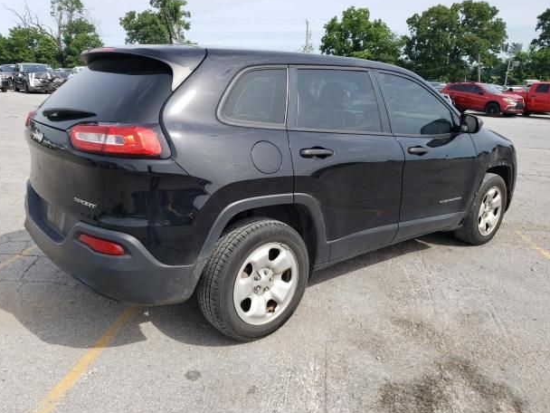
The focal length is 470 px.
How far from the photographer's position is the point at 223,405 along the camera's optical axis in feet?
7.55

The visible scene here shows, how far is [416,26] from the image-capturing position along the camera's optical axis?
72.5 m

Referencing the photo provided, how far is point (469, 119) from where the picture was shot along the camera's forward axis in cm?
410

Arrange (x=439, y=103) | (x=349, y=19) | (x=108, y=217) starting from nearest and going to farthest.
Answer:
(x=108, y=217) → (x=439, y=103) → (x=349, y=19)

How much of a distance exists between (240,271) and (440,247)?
2688mm

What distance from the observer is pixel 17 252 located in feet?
13.3

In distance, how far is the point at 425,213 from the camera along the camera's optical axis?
12.6 feet

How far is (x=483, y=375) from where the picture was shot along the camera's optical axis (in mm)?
2605

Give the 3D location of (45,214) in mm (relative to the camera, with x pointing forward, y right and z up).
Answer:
(2866, -1405, -47)

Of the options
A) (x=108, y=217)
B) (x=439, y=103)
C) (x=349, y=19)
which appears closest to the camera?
(x=108, y=217)

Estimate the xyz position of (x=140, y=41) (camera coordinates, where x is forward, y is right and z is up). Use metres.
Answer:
(79.68, -22.91, 28.15)

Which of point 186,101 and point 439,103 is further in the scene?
point 439,103

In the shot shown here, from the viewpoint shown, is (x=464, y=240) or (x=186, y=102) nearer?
(x=186, y=102)

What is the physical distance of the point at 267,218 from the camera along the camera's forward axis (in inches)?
110

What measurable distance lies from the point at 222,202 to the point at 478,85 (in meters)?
23.4

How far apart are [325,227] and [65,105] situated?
1763 mm

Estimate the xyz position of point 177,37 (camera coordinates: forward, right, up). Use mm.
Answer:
(3532, -735, 1276)

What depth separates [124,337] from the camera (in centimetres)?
286

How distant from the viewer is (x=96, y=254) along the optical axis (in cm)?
238

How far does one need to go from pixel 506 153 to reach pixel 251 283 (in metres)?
3.25

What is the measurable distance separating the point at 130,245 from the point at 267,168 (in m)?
0.85

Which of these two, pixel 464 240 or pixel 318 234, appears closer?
pixel 318 234

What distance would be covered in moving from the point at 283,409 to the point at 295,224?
1.17 metres
